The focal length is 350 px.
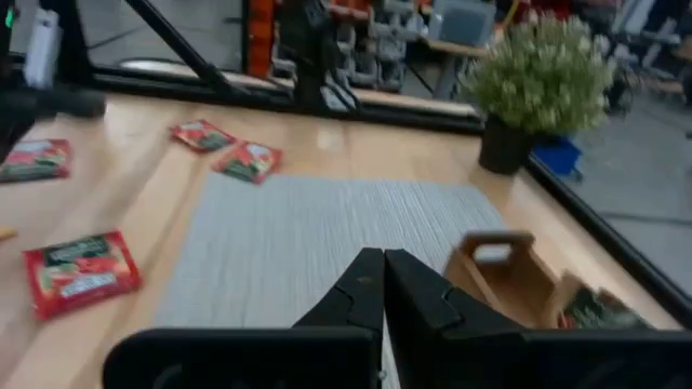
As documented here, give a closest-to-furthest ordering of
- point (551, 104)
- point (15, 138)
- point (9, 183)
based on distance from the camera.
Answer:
point (15, 138), point (9, 183), point (551, 104)

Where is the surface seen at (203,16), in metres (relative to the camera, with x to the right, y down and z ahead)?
(-1.392, -1.719, 3.339)

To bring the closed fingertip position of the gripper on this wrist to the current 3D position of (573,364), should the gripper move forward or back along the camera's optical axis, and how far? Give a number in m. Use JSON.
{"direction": "back", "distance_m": 0.074}

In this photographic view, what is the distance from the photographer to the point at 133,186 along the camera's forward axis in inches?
14.61

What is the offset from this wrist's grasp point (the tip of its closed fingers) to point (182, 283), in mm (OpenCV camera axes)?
(-144, 53, 171)

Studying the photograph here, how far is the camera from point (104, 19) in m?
3.037

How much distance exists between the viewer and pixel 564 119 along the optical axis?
43.4 cm

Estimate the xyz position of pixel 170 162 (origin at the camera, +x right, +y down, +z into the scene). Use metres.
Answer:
(-0.215, -0.039, 0.420)

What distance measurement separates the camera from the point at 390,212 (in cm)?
41.0

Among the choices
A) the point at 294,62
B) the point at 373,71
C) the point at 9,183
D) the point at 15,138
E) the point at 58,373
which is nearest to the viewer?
the point at 58,373

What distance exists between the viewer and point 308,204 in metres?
0.396

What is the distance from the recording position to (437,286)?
7.5 cm

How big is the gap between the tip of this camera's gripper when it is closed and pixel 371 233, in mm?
264

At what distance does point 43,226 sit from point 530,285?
0.428 meters

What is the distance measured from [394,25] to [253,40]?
34.20 inches

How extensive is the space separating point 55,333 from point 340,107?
1.594ft

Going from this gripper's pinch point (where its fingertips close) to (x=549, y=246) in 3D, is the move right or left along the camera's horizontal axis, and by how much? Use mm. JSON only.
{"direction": "right", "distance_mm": 225}

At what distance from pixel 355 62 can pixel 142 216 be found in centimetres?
193.6

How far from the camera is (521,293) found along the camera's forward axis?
0.308 meters

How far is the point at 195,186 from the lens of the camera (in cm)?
38.9

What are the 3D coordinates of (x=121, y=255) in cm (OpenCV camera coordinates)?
(-18.9, 5.0, 29.0)

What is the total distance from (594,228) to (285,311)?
1.303 feet

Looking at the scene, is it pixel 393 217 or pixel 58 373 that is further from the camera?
pixel 393 217

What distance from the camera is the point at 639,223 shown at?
2.039 metres

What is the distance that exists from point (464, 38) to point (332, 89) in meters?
1.717

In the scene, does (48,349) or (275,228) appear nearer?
(48,349)
